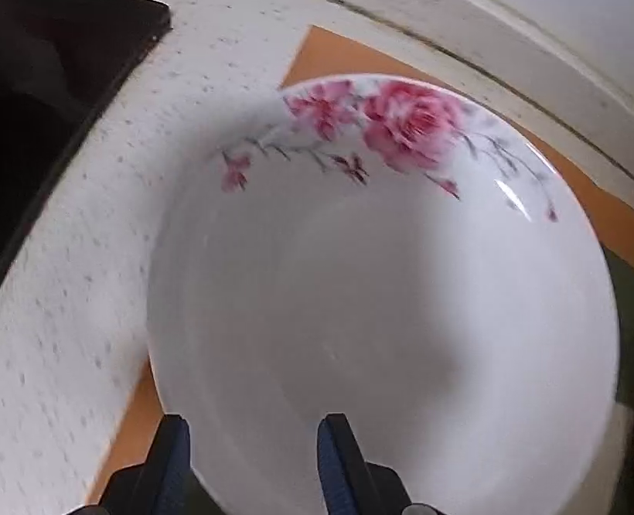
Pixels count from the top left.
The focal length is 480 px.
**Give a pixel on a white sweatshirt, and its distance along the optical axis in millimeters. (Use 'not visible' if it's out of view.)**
not visible

**At which pixel can you see a pink-rose plate, and how far away, in millimeters? (Use 'not visible' if it's out of view.)**
[381, 310], 224 millimetres

**How long would a straight line from the spot at pixel [111, 161] to the spot at pixel [481, 488] be (millimeters)?**
240

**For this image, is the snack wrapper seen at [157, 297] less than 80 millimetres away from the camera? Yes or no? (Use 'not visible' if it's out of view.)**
not visible

**The spot at pixel [56, 66]: less than 100 millimetres from camera? Yes or no?**
no

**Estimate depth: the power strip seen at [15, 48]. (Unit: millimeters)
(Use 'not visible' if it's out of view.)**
not visible

**Which is farther away in this picture, the speckled white countertop seen at [61, 335] or the spot at pixel [407, 202]? (Use 'not visible' if it's out of view.)**
spot at pixel [407, 202]

